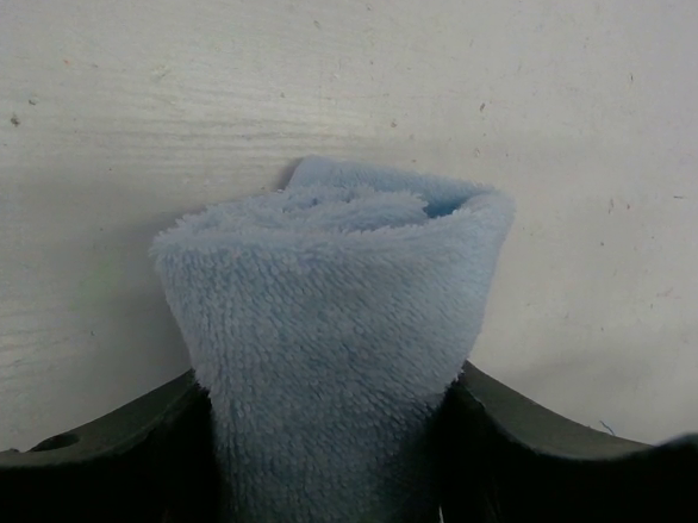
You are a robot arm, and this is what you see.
Along the optical axis, the point at (561, 207) is offset behind the point at (42, 17) by ninety-eight millimetres.
Along the optical axis, the point at (454, 130) is offset behind the point at (2, 360) by fifty-six millimetres.
Along the optical axis, the point at (558, 363) is offset behind the point at (41, 190) by one hundred eight millimetres.
A string stretched from the point at (32, 397) to the point at (454, 130) would measure one hundred seventy-two millimetres.
